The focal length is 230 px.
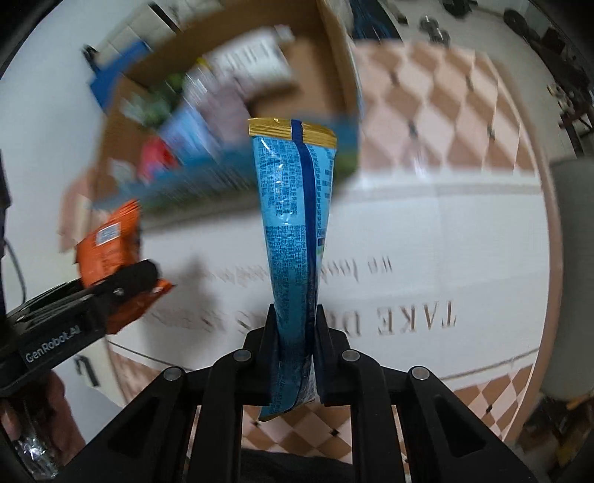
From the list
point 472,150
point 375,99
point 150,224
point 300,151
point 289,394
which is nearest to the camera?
point 300,151

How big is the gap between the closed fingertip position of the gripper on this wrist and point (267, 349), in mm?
53

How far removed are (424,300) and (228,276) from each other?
0.229 m

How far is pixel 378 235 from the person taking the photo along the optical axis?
226mm

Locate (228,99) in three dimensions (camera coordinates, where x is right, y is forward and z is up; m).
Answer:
(-0.070, 0.198, 0.162)

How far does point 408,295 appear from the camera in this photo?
0.708 feet

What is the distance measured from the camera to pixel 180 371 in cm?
6.2

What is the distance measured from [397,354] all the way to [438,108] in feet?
0.979

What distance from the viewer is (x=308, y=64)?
0.237 m

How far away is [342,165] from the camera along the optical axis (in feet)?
0.726

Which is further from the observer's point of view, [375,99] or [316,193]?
[375,99]

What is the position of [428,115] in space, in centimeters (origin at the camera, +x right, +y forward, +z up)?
(16.2, 20.5, 16.5)

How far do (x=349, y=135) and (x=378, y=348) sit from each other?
212 millimetres

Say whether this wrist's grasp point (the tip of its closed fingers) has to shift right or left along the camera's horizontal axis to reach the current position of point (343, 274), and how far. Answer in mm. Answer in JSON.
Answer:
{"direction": "right", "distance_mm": 50}

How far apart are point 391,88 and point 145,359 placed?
0.583 metres

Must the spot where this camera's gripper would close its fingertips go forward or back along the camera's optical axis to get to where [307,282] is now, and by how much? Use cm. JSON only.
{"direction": "back", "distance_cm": 4.8}

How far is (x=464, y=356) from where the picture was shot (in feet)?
0.630

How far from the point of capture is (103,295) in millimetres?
81

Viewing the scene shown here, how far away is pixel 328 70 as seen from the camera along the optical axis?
0.749ft

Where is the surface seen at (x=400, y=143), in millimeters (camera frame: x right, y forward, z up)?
(119, 218, 122)

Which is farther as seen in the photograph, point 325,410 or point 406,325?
point 325,410

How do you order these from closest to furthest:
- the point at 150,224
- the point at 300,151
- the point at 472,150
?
the point at 300,151 < the point at 472,150 < the point at 150,224

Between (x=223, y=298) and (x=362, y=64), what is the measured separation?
36.8cm

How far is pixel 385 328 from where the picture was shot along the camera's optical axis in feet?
0.728

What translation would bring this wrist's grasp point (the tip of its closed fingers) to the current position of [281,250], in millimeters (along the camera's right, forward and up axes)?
(-5, -53, 37)

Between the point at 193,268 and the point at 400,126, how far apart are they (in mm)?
319

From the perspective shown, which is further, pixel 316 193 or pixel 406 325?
pixel 406 325
